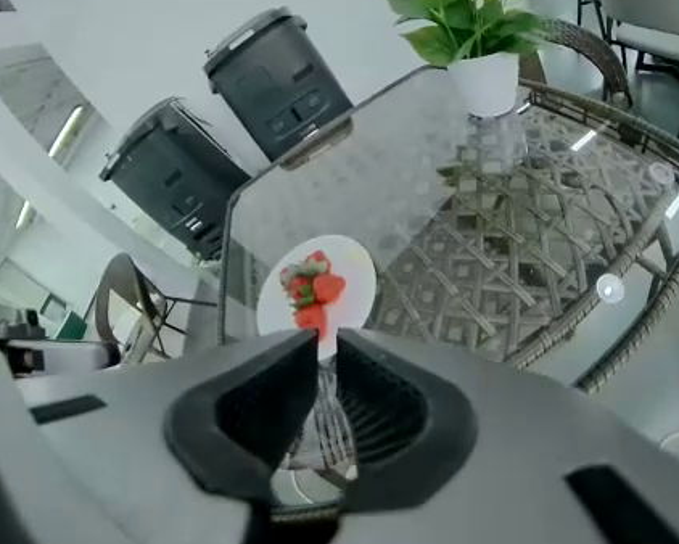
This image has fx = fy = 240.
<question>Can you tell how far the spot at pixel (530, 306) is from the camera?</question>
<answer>18.3 centimetres</answer>
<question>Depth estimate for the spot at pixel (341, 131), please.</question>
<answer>49.0 centimetres</answer>
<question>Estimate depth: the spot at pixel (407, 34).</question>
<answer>22.1 centimetres</answer>
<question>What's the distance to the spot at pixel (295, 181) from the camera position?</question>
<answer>47.4 centimetres</answer>
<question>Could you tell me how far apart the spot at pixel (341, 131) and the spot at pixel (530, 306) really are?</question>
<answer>49.3 centimetres</answer>
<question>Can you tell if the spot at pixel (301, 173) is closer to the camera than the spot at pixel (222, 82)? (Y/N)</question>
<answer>Y</answer>
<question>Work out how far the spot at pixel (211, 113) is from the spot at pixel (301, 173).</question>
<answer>154.4 centimetres</answer>
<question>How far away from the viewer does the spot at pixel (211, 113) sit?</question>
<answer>138.3 centimetres</answer>
